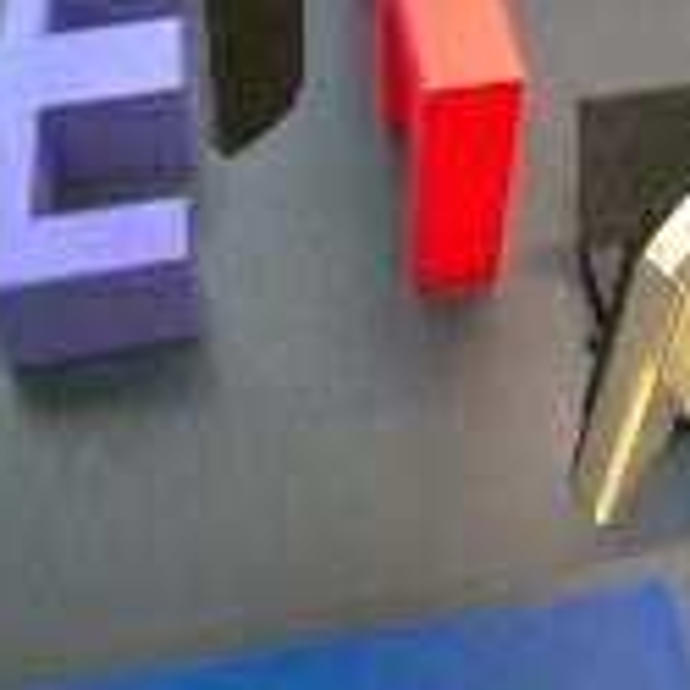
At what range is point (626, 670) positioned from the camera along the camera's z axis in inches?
8.00

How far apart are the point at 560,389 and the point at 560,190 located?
0.071 meters

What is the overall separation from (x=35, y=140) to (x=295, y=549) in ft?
0.472

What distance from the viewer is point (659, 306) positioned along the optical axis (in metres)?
0.112

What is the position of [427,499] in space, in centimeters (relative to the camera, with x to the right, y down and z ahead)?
(2.6, 3.6, 26.9)

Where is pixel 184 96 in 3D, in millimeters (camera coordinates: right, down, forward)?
(-58, -68, 323)

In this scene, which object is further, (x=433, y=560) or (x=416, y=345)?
(x=416, y=345)

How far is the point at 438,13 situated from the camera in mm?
273

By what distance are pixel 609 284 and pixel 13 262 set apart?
19.8 centimetres

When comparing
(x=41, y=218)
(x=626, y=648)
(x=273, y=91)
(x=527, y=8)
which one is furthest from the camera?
(x=527, y=8)

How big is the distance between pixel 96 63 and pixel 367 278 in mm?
115

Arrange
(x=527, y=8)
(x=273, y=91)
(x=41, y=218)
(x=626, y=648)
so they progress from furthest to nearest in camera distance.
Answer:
(x=527, y=8), (x=41, y=218), (x=626, y=648), (x=273, y=91)

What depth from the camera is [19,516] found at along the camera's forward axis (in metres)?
0.269

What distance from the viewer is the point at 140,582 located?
10.11 inches

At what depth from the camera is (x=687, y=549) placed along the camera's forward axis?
259 mm

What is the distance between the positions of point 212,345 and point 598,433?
0.189 meters

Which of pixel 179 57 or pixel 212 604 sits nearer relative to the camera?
pixel 212 604

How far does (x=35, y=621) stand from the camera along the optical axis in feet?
0.825

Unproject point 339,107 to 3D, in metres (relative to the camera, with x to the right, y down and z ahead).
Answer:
(-0.002, -0.071, 0.355)

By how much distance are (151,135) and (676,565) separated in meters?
0.215

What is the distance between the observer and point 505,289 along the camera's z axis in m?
0.308

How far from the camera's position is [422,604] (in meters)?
0.252

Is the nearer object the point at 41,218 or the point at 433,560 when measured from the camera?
the point at 433,560
